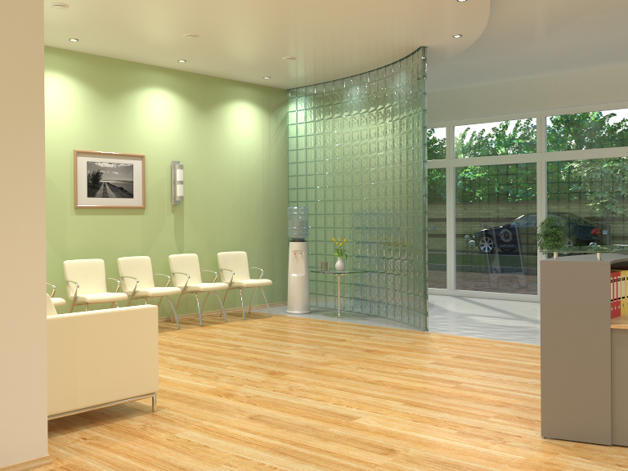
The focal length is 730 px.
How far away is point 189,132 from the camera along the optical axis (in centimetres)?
986

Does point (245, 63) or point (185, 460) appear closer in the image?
point (185, 460)

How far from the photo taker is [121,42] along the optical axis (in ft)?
26.8

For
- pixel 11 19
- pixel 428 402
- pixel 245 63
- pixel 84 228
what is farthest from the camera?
pixel 245 63

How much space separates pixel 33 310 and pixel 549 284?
2974 mm

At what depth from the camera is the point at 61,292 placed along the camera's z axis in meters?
8.50

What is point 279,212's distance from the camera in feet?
36.6

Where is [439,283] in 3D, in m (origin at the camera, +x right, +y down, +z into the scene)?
(2.18, 0.83, 12.61)

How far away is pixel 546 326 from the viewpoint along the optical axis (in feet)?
14.4

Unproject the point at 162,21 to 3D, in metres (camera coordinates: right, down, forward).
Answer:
(-1.54, -2.17, 7.32)

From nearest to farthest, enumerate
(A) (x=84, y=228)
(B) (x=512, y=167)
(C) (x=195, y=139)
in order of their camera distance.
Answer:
(A) (x=84, y=228), (C) (x=195, y=139), (B) (x=512, y=167)

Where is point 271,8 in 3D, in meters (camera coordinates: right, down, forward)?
(-0.40, -2.17, 6.89)

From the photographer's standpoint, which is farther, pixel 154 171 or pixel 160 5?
pixel 154 171

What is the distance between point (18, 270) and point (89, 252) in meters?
5.01

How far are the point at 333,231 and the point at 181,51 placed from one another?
3453 millimetres

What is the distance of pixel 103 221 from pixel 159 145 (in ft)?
4.26

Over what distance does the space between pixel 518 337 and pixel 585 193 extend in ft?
12.3

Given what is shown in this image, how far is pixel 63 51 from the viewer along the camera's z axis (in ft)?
27.8

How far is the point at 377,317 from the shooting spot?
32.1ft

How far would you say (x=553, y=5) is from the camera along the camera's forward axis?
24.2ft

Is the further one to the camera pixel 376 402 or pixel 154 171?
pixel 154 171

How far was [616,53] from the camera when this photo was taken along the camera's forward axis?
9577 mm

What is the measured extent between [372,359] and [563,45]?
4933 millimetres
